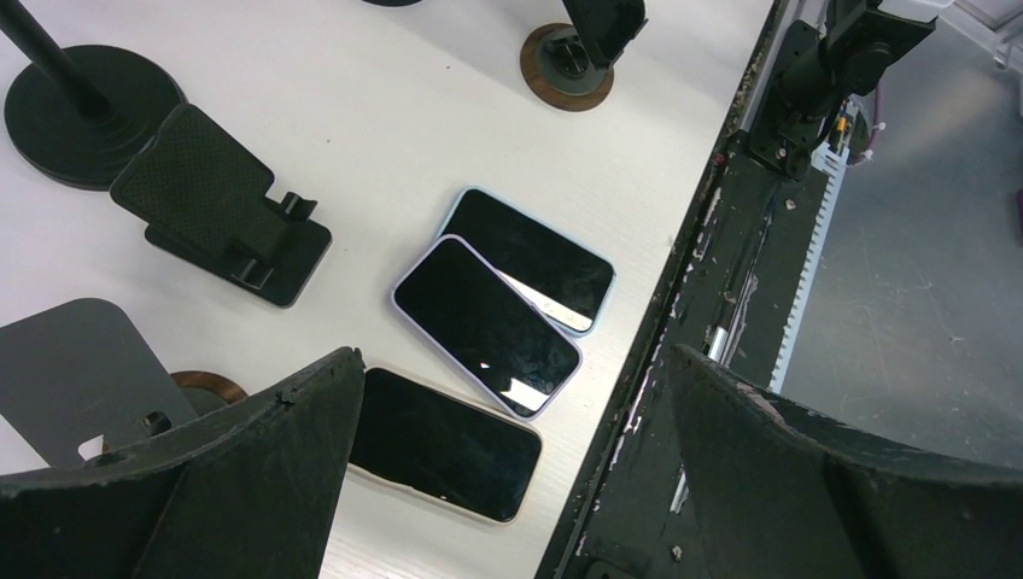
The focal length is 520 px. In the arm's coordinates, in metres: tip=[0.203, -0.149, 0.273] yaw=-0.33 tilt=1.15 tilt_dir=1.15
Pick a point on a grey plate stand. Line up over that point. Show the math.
Grey plate stand: pixel (72, 374)
Spot straight below the gripper: (446, 400)
Gap right in the picture ≈ -0.192 m
Gap up in the picture ≈ 0.006 m
Picture right, in the arm's axes = (cos(yaw), sin(yaw)) = (cos(-0.33), sin(-0.33)) = (0.946, -0.324)
Picture up, in the arm's axes = (-sin(yaw), cos(yaw)) = (0.324, 0.946)
Move = gap right × picture right + gap up × picture up = -0.192 × (0.946, -0.324) + 0.006 × (0.324, 0.946) = (-0.180, 0.068) m
New position = tip + move = (0.203, -0.149) + (-0.180, 0.068) = (0.023, -0.081) m
Distance to move = √((-0.180)² + 0.068²) = 0.192 m
Already lined up (within 0.02 m)? 0.192 ≥ 0.02, so no
